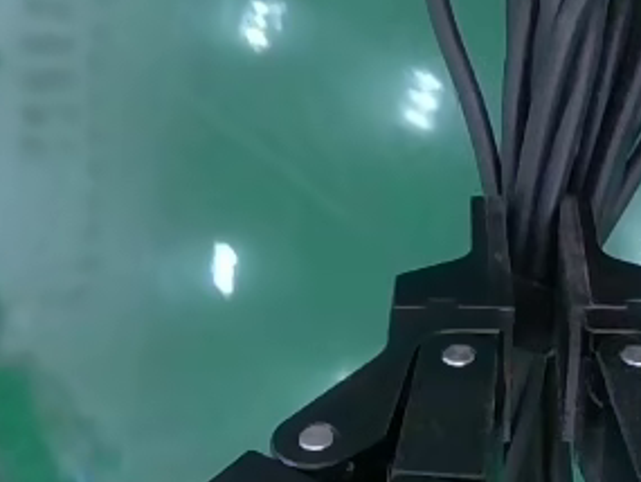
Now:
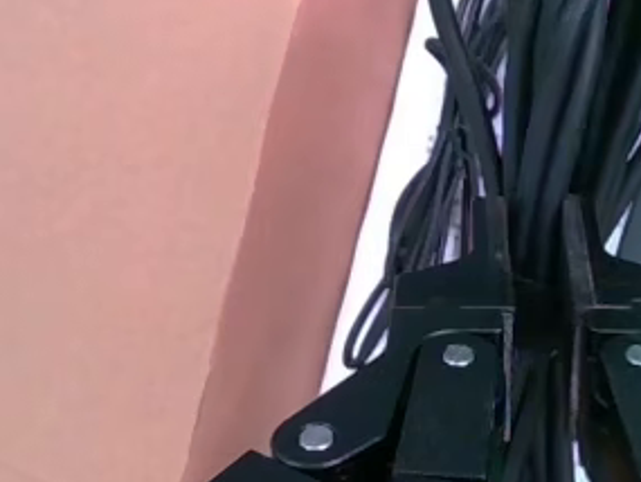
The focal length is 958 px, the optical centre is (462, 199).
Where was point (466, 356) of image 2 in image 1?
on the gripper
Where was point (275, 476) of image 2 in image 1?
on the gripper
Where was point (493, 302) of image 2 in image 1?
on the gripper
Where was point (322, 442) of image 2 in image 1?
on the gripper
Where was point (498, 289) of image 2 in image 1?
on the gripper
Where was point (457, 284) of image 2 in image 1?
on the gripper
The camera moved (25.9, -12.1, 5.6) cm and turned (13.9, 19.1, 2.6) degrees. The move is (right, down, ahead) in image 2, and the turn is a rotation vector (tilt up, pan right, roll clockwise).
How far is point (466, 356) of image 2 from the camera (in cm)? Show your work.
Match in image 1: it moves with the camera, so can't triangulate
Estimated depth ≈ 11.7 cm
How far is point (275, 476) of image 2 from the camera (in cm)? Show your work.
Match in image 1: it moves with the camera, so can't triangulate
Estimated depth ≈ 9.8 cm
